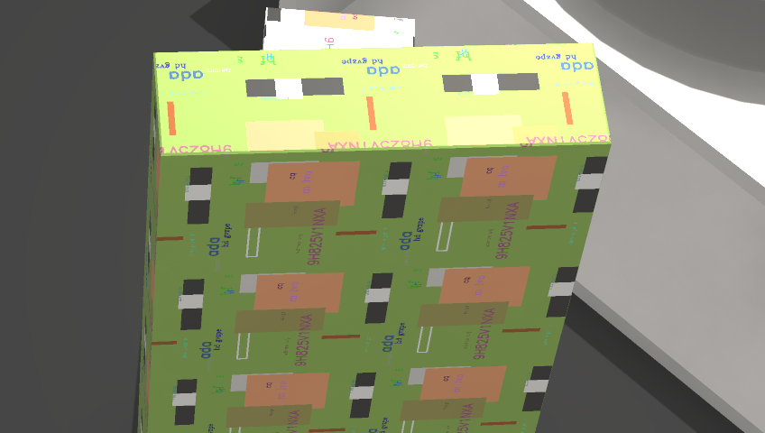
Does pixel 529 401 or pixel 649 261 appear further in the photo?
pixel 649 261

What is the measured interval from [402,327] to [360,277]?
47 millimetres

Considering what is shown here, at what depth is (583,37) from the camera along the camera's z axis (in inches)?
52.77

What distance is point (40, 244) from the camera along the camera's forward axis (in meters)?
1.460

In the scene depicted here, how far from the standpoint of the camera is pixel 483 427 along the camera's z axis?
4.347 ft

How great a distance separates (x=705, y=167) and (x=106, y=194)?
1.042ft

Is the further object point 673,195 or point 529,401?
point 673,195

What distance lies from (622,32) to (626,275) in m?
0.171

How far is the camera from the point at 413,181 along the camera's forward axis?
115.6 cm

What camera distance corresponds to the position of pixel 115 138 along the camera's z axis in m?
1.503

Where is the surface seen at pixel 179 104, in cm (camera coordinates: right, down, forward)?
(-8.1, -4.5, 113.8)

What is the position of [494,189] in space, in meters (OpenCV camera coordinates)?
(0.046, -0.011, 1.166)

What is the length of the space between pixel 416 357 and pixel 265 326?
2.98 inches

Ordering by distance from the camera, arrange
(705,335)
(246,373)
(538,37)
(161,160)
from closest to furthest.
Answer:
(161,160), (246,373), (705,335), (538,37)

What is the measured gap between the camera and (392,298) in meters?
1.226

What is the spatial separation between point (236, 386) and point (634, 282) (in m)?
0.278

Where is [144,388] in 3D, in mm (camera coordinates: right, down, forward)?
(-110, 79, 1311)

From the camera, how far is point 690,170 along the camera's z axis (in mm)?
1511

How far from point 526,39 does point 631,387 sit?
0.718 feet

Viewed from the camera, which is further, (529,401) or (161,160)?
(529,401)

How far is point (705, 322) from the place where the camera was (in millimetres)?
1456

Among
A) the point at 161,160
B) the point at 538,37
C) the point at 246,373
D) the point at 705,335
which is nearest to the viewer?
the point at 161,160

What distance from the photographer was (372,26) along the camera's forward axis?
4.384 ft
